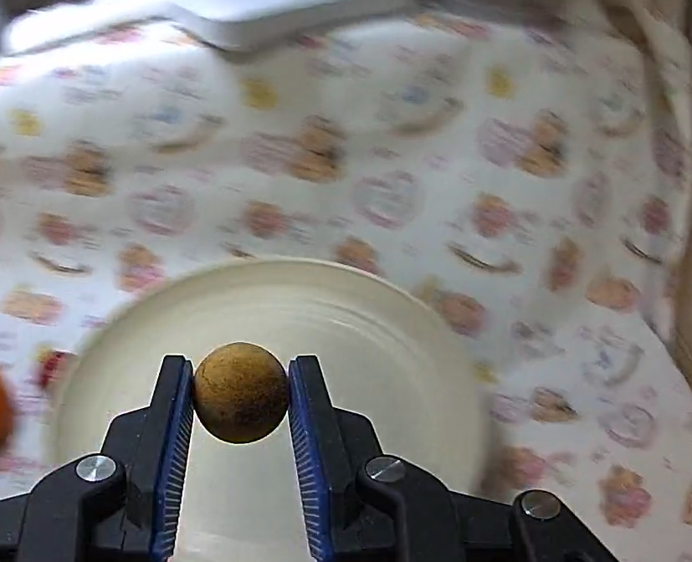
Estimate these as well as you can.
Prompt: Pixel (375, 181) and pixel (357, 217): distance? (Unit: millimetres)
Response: 24 millimeters

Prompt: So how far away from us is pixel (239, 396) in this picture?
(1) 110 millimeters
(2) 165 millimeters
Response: 1

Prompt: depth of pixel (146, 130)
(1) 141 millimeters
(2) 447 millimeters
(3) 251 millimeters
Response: 3

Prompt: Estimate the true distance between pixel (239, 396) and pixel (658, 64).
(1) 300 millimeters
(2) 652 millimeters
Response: 1

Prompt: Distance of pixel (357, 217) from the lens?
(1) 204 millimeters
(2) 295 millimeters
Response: 2

